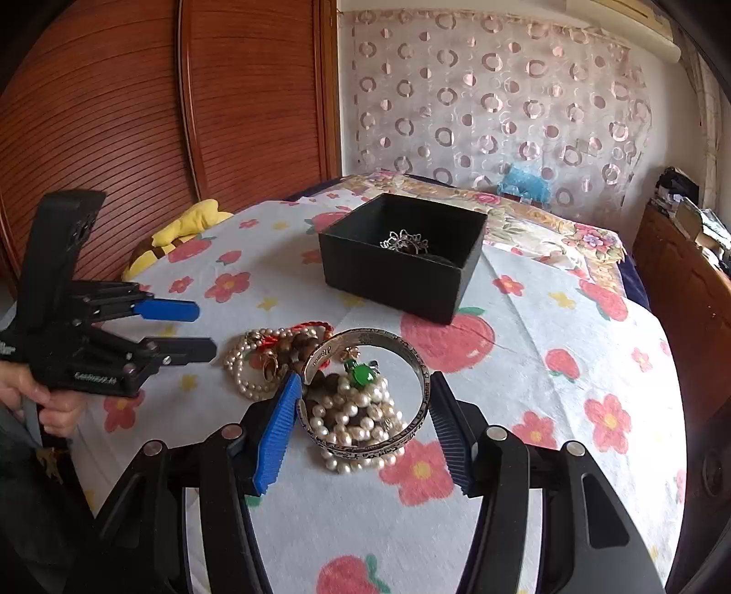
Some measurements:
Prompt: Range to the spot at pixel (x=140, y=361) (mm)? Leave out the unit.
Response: 120

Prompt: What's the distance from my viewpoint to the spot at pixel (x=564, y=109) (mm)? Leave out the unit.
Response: 1135

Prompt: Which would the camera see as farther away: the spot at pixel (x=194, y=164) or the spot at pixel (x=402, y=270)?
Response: spot at pixel (x=194, y=164)

